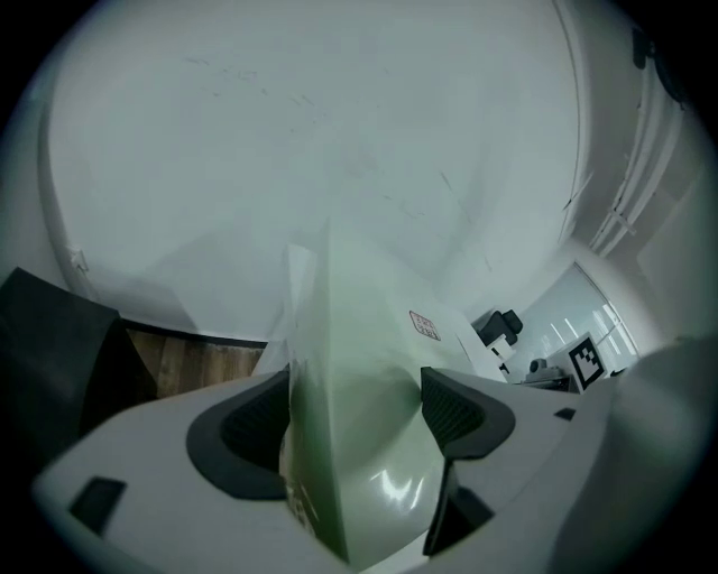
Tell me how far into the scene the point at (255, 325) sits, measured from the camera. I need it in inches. ~26.9 inches
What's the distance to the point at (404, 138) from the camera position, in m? ~0.339 metres
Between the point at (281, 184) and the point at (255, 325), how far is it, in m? ~0.609 metres
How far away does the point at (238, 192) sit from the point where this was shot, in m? ~0.315 metres
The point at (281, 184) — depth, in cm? ~34.2 centimetres
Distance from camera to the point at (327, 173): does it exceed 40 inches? nope
